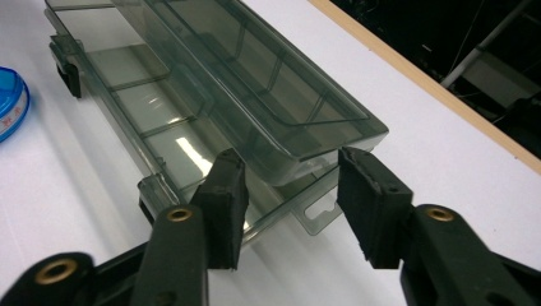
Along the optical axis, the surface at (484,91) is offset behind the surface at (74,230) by 1.189 meters.
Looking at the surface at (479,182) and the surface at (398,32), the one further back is the surface at (398,32).
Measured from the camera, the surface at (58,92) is 0.183 meters away.
